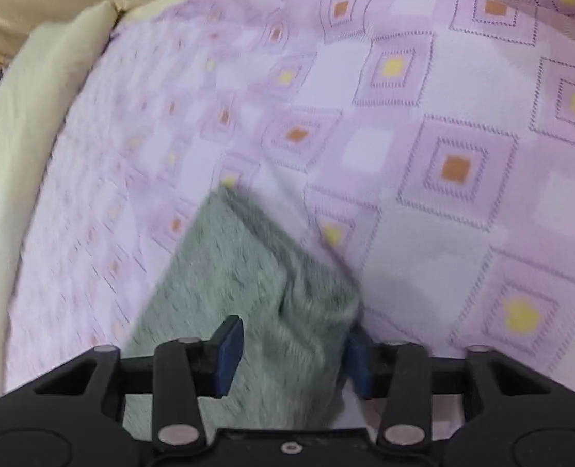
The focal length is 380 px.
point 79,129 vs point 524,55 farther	Point 79,129
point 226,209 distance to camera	0.177 meters
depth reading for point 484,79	0.121 meters
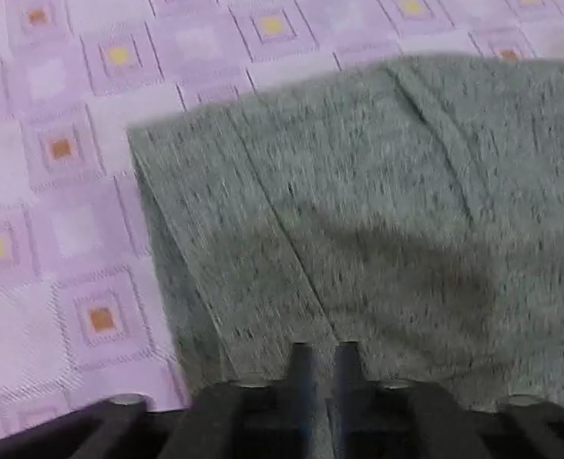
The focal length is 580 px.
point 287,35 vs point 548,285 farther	Point 287,35
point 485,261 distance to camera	0.179 meters
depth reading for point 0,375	0.175 meters
